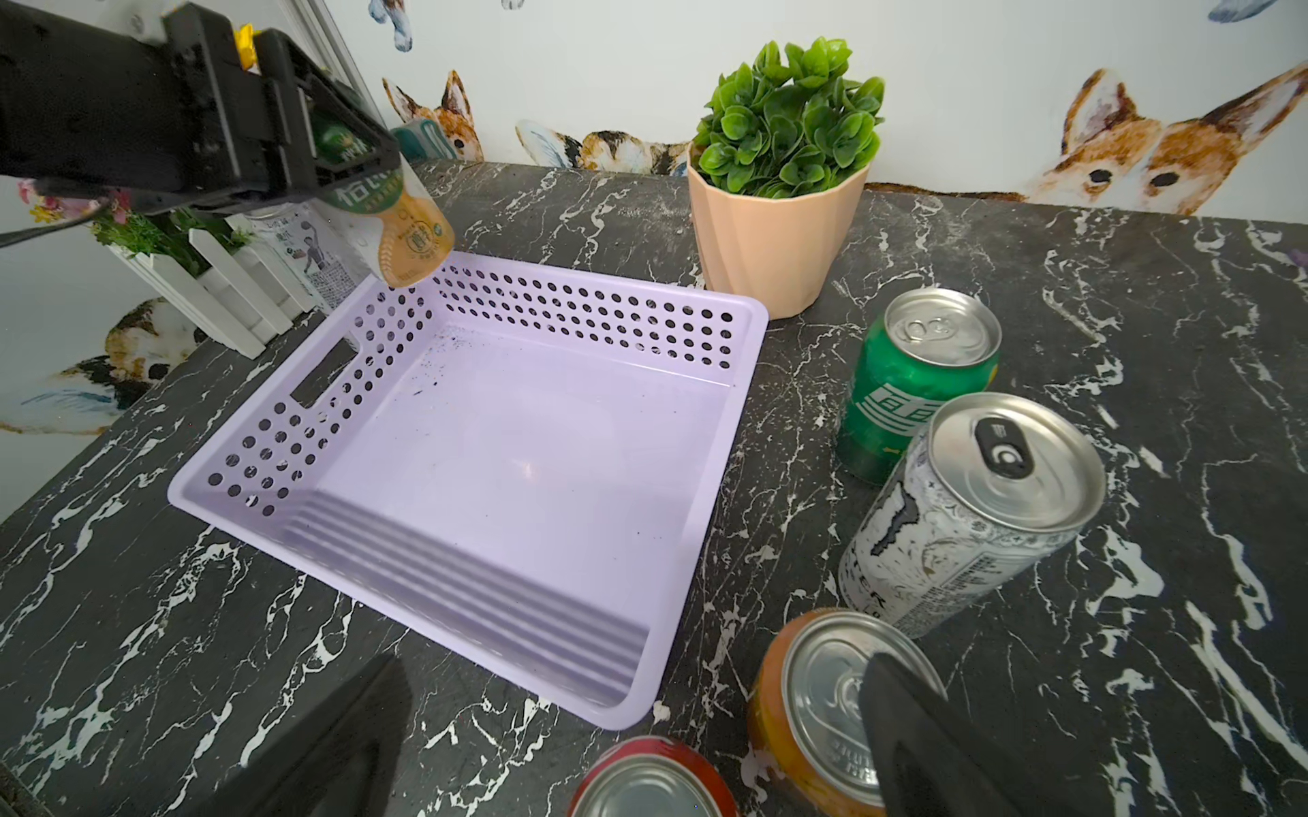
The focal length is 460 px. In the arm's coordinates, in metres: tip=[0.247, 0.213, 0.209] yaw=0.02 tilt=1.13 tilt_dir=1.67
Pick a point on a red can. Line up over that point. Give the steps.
Red can: pixel (651, 775)
Where the gripper would land: (690, 750)
Gap right in the image ≈ -0.007 m
Gap up in the image ≈ -0.014 m
Image right, in the arm's axes = (cos(yaw), sin(yaw)) = (cos(0.02), sin(0.02)) = (1.000, 0.020)
Image up, in the arm's axes = (-sin(yaw), cos(yaw)) = (-0.020, 1.000)
Move = gap right * image right + gap up * image up = -0.007 * (1.000, 0.020) + (-0.014) * (-0.020, 1.000) = (-0.007, -0.014) m
Goal = tip + move = (0.247, 0.213) + (-0.007, -0.014) = (0.240, 0.199) m
Length of the move = sqrt((-0.007)^2 + (-0.014)^2) = 0.016 m
Already lined up (within 0.02 m)? 0.016 < 0.02, so yes
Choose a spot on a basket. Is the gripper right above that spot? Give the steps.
Basket: pixel (474, 457)
Where the gripper would land: (690, 750)
Gap right in the image ≈ -0.166 m
Gap up in the image ≈ 0.187 m
Image right, in the arm's axes = (cos(yaw), sin(yaw)) = (cos(0.02), sin(0.02)) = (1.000, 0.020)
Image up, in the arm's axes = (-sin(yaw), cos(yaw)) = (-0.020, 1.000)
Move = gap right * image right + gap up * image up = -0.166 * (1.000, 0.020) + 0.187 * (-0.020, 1.000) = (-0.170, 0.184) m
Goal = tip + move = (0.247, 0.213) + (-0.170, 0.184) = (0.077, 0.397) m
Length of the move = sqrt((-0.170)^2 + 0.184^2) = 0.251 m
Lined up (within 0.02 m)? 0.251 >= 0.02, so no
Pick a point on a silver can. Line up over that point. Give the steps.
Silver can: pixel (992, 491)
Where the gripper would land: (690, 750)
Gap right in the image ≈ 0.118 m
Gap up in the image ≈ 0.062 m
Image right, in the arm's axes = (cos(yaw), sin(yaw)) = (cos(0.02), sin(0.02)) = (1.000, 0.020)
Image up, in the arm's axes = (-sin(yaw), cos(yaw)) = (-0.020, 1.000)
Move = gap right * image right + gap up * image up = 0.118 * (1.000, 0.020) + 0.062 * (-0.020, 1.000) = (0.117, 0.064) m
Goal = tip + move = (0.247, 0.213) + (0.117, 0.064) = (0.364, 0.277) m
Length of the move = sqrt(0.117^2 + 0.064^2) = 0.133 m
Already lined up (within 0.02 m)? 0.133 >= 0.02, so no
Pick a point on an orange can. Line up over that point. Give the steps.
Orange can: pixel (806, 722)
Where the gripper would land: (690, 750)
Gap right in the image ≈ 0.046 m
Gap up in the image ≈ 0.001 m
Image right, in the arm's axes = (cos(yaw), sin(yaw)) = (cos(0.02), sin(0.02)) = (1.000, 0.020)
Image up, in the arm's axes = (-sin(yaw), cos(yaw)) = (-0.020, 1.000)
Move = gap right * image right + gap up * image up = 0.046 * (1.000, 0.020) + 0.001 * (-0.020, 1.000) = (0.046, 0.002) m
Goal = tip + move = (0.247, 0.213) + (0.046, 0.002) = (0.293, 0.215) m
Length of the move = sqrt(0.046^2 + 0.002^2) = 0.046 m
Already lined up (within 0.02 m)? 0.046 >= 0.02, so no
